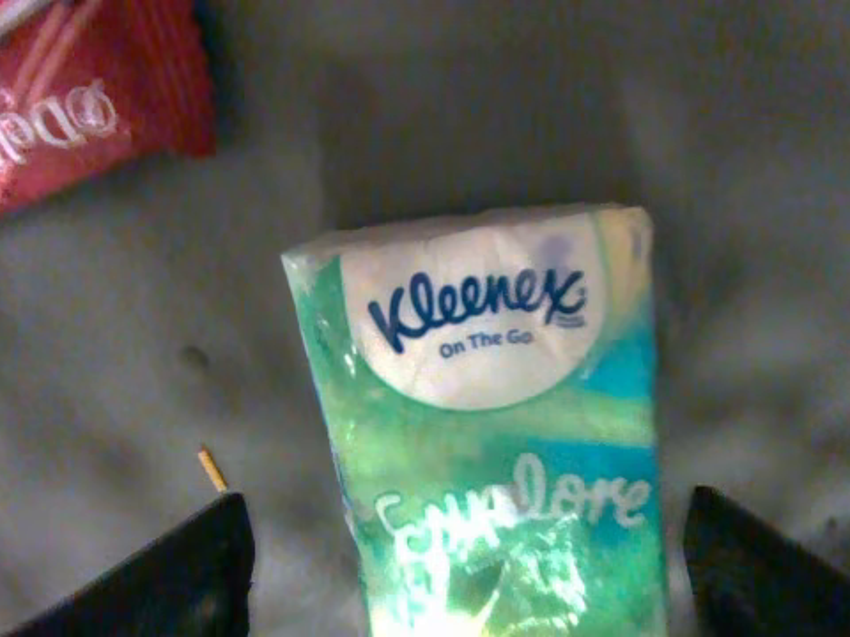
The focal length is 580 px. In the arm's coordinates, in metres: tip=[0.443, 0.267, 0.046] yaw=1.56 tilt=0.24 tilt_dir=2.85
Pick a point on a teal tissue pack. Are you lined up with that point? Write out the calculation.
Teal tissue pack: pixel (477, 319)
Going straight down, the gripper lands at: (467, 522)
Error right in the picture ≈ 0.000 m
Error up in the picture ≈ 0.037 m
Picture right, in the arm's axes = (cos(yaw), sin(yaw)) = (cos(1.56), sin(1.56)) = (0.011, 1.000)
Picture up, in the arm's axes = (-sin(yaw), cos(yaw)) = (-1.000, 0.011)
Move = error right × picture right + error up × picture up = 0.000 × (0.011, 1.000) + 0.037 × (-1.000, 0.011) = (-0.037, 0.000) m
New position = tip + move = (0.443, 0.267) + (-0.037, 0.000) = (0.406, 0.267) m
Distance to move = √((-0.037)² + 0.000²) = 0.037 m
Lined up (within 0.02 m)? 0.037 ≥ 0.02, so no
